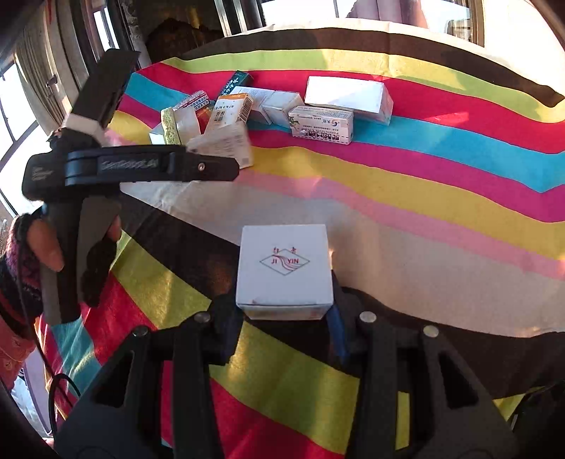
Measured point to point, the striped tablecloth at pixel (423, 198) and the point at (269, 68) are 13.3 inches apart.
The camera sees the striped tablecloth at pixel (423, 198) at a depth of 6.3 inches.
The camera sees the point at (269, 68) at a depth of 12.4 inches.
